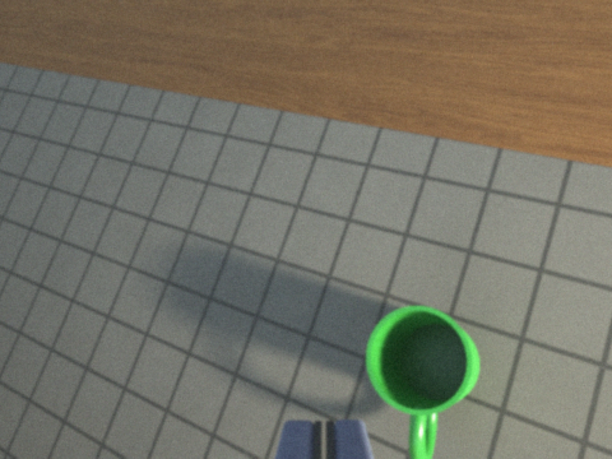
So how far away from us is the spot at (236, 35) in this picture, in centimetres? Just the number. 167
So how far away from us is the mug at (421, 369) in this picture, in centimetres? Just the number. 38
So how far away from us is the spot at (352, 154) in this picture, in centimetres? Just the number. 46
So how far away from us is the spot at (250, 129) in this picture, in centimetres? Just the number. 51
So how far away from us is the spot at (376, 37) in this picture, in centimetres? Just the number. 145
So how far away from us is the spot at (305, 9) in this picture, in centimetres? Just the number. 158
